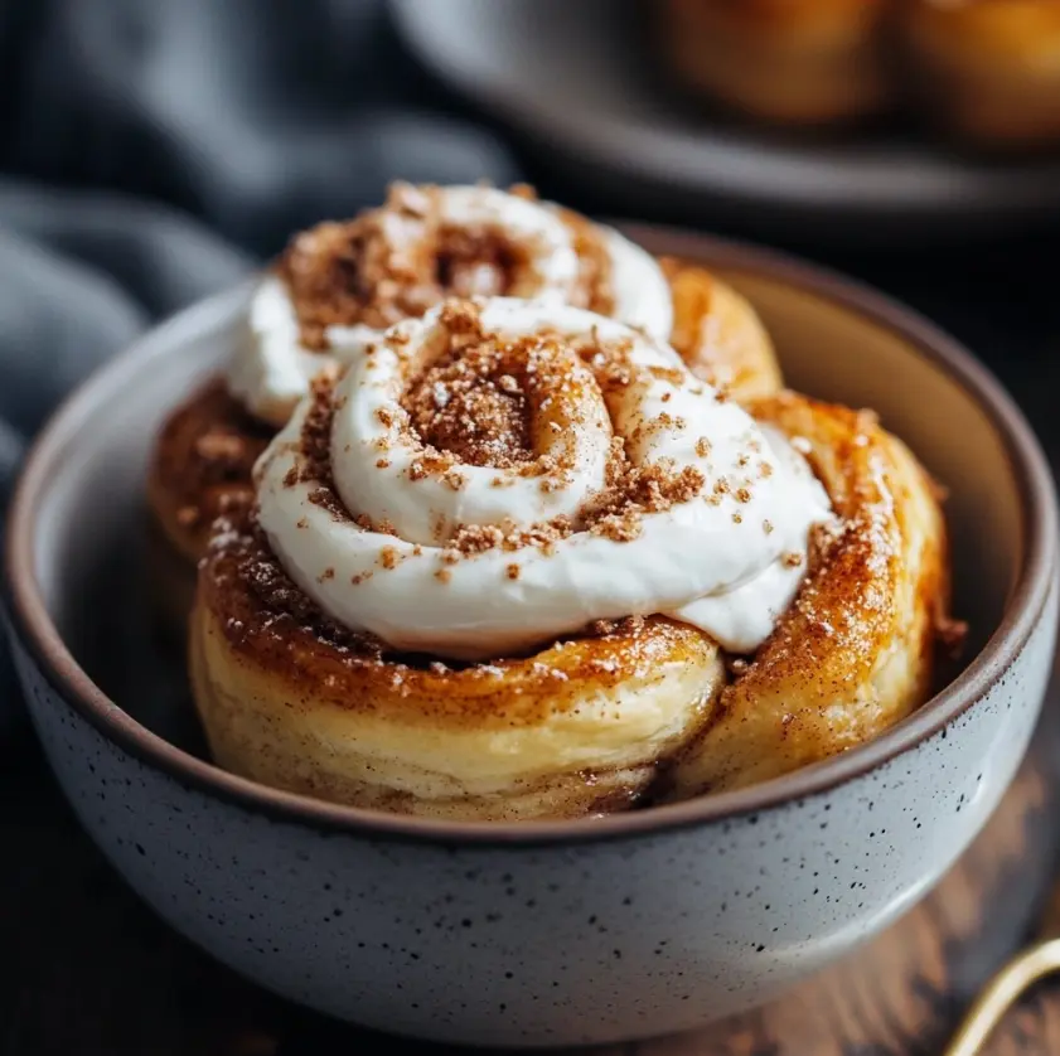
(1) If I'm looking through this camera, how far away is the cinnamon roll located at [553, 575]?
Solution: 29.7 cm
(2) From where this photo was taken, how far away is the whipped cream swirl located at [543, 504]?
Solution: 30.4 cm
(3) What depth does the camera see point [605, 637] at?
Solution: 30.0 cm
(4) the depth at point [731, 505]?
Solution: 30.5 cm
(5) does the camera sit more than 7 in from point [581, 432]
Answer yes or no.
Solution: yes
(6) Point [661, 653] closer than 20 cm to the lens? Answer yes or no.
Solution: no
